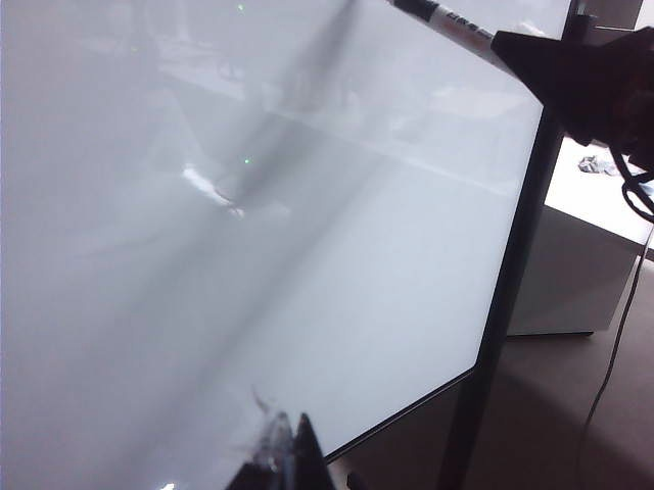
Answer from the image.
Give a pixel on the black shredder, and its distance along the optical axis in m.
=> No black shredder in view, so I can't say.
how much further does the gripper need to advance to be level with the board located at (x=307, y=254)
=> 0.279 meters
